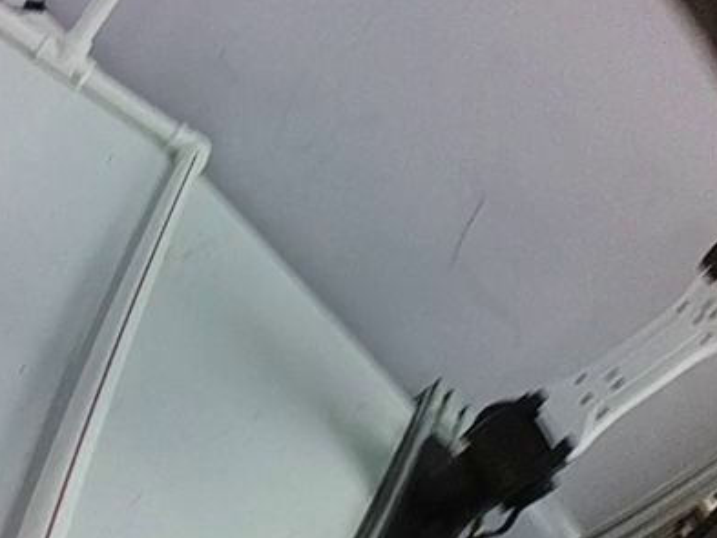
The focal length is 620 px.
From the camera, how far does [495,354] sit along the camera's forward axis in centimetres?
71.0

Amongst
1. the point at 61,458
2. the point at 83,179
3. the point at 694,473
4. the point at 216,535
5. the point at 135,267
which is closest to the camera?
the point at 61,458

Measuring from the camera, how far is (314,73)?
2.253ft

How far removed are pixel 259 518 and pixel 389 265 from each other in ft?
1.19

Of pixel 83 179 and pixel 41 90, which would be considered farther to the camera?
pixel 41 90

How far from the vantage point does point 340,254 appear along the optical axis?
2.393 feet

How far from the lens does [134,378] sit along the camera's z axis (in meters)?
0.43

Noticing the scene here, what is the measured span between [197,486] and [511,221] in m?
0.43

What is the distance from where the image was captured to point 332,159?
0.71 meters

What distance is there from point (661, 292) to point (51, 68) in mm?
732

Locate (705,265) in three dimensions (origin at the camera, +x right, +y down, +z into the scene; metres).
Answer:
(0.297, -0.006, 0.477)

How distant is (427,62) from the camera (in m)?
0.65

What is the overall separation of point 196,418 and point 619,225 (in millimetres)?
475

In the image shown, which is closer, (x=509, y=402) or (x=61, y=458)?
(x=61, y=458)

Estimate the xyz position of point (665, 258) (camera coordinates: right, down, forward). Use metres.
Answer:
(0.338, -0.014, 0.631)

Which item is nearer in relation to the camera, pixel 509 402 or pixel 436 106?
pixel 509 402

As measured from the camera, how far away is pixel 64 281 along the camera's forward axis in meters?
0.44

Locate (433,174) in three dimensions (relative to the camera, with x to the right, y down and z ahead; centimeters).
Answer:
(8.3, -10.4, 67.9)

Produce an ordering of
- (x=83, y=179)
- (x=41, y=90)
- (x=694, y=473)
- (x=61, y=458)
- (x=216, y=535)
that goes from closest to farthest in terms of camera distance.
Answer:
(x=61, y=458) → (x=216, y=535) → (x=83, y=179) → (x=41, y=90) → (x=694, y=473)

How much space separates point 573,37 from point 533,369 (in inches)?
14.63

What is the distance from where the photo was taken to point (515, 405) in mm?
513

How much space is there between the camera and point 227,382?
0.50 m

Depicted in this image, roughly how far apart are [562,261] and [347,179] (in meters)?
0.26
